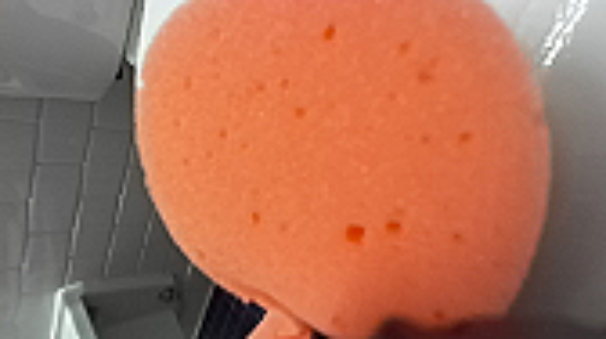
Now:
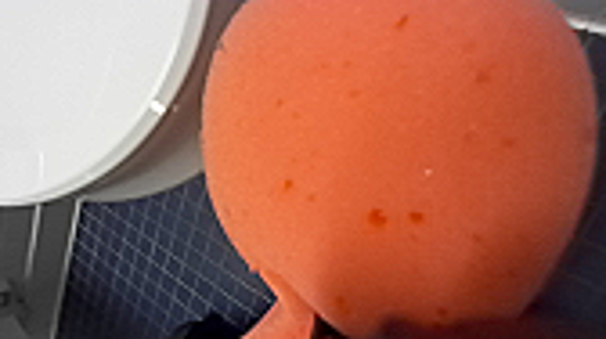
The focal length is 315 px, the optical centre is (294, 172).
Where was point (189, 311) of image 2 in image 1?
out of view
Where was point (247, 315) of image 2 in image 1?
out of view
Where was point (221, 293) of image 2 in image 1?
out of view
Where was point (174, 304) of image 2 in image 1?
out of view
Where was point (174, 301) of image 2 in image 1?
out of view
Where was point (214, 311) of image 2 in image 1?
out of view
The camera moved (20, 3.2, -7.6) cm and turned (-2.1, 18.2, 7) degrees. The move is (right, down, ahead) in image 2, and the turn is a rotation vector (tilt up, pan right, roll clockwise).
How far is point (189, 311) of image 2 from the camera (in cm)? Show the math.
Same point in image 1: out of view, so can't triangulate
Depth: about 78.0 cm
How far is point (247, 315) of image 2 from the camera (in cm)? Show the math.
Same point in image 1: out of view, so can't triangulate
Depth: about 70.2 cm
